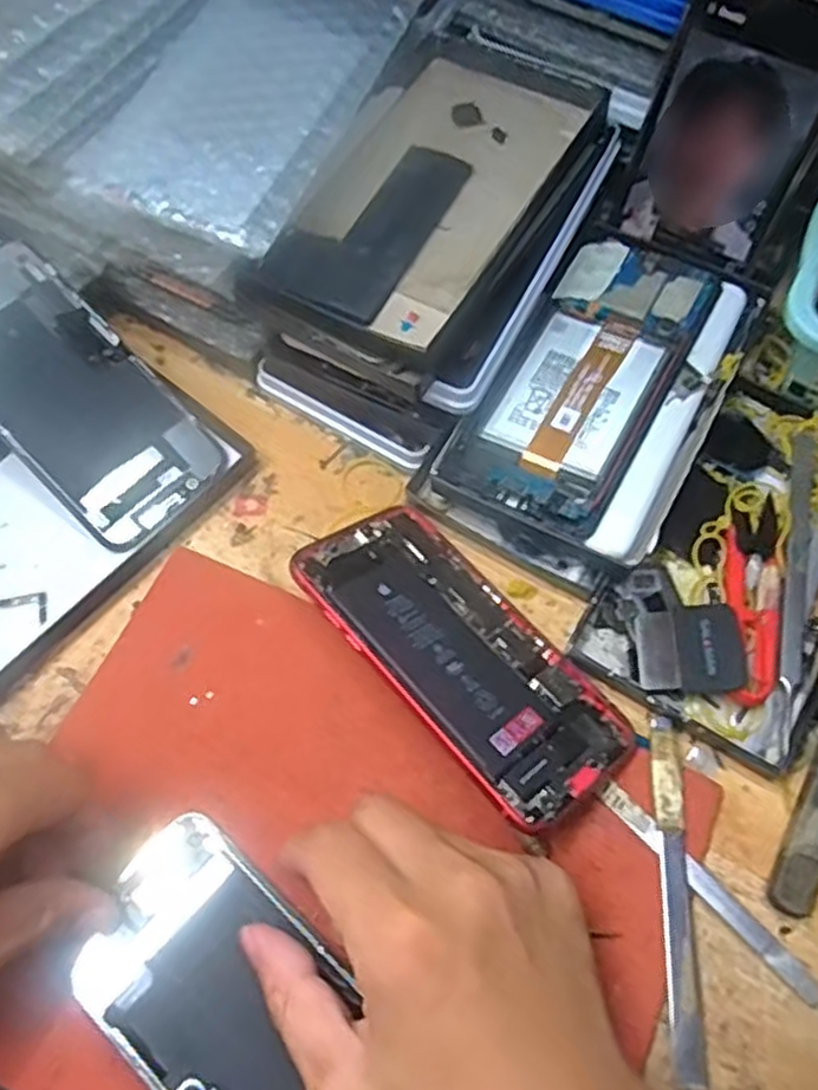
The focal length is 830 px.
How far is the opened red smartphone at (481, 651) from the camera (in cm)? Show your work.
Edge pixels: (348, 527), (590, 795)
Real size across the view ≈ 15.0 cm
Size in the image = √((590 - 348)² + (795 - 527)²) = 361 px
Depth = focal length × real size / size in the image = 830 × 15.0 / 361 = 34.5 cm
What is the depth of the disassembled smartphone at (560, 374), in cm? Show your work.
Edge pixels: (652, 251), (507, 513)
Real size across the view ≈ 14.1 cm
Size in the image = √((652 - 507)² + (513 - 251)²) = 299 px
Depth = focal length × real size / size in the image = 830 × 14.1 / 299 = 39.1 cm
